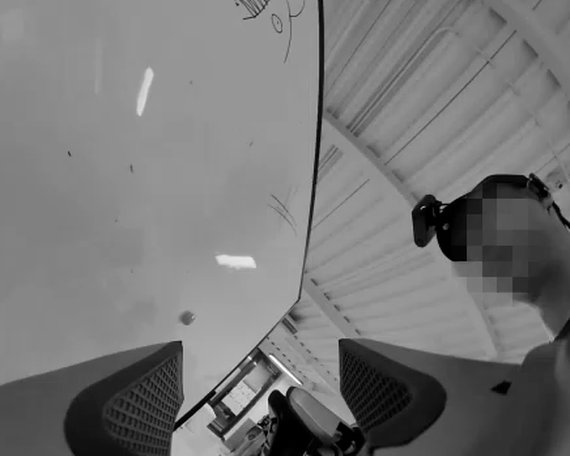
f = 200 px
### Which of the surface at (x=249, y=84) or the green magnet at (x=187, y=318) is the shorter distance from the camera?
Closer: the surface at (x=249, y=84)

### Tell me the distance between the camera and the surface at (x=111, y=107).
About 14.8 centimetres from the camera.

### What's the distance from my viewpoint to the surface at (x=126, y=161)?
18.2 centimetres from the camera.

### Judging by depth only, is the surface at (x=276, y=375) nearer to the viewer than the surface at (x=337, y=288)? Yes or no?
No

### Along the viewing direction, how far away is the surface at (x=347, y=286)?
Close to 231.4 centimetres.

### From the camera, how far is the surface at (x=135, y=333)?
24.8 centimetres.

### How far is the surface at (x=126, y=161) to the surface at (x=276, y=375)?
Close to 555.9 centimetres.

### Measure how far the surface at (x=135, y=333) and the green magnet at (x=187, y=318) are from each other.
Around 10.8 centimetres, point to point.

